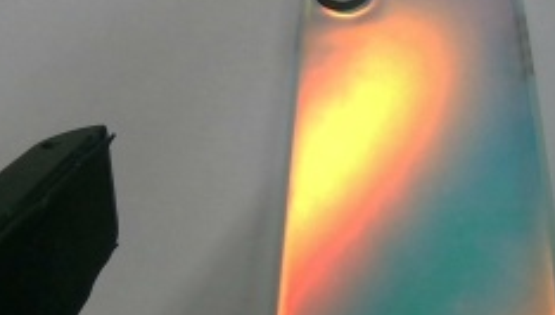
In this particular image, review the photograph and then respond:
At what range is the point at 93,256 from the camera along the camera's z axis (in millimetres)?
85

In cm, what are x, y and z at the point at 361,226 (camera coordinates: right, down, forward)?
(2.4, 1.9, 14.8)

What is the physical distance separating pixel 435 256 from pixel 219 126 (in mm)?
75

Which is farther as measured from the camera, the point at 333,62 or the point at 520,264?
the point at 333,62

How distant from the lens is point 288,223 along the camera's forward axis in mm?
150

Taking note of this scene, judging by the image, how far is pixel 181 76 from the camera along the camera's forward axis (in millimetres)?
170

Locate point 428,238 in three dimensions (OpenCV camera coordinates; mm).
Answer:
(43, 23, 146)

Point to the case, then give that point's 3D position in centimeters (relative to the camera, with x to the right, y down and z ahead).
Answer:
(420, 188), at (4.2, 0.9, 15.2)

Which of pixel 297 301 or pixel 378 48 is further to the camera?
pixel 378 48

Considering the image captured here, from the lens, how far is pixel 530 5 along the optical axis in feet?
0.580

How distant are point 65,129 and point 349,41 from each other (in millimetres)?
97

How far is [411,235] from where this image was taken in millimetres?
147

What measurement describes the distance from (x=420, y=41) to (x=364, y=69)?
23 millimetres

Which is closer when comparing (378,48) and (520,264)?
(520,264)

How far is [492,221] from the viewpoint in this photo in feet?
0.483

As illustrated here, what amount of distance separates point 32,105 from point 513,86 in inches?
6.18

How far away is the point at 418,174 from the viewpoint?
0.153 meters

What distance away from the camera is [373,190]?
0.152 m
